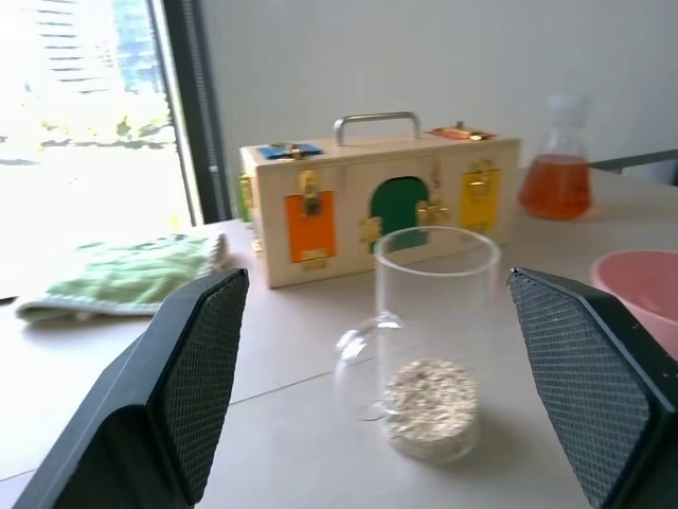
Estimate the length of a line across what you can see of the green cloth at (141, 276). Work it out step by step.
Physical size: about 17.0 cm
Endpoints: (45, 287), (222, 268)
Size in the image = sqrt((222 - 45)^2 + (287 - 268)^2) = 178 px
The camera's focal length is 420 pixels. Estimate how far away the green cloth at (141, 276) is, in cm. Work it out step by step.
Distance = focal length * physical size / size in the image = 420 * 17.0 / 178 = 40.1 cm
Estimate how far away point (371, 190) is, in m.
0.42
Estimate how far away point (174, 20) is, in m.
0.67
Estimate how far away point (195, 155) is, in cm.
76.3
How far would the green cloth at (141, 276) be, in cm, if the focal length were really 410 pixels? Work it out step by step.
Distance = focal length * physical size / size in the image = 410 * 17.0 / 178 = 39.2 cm
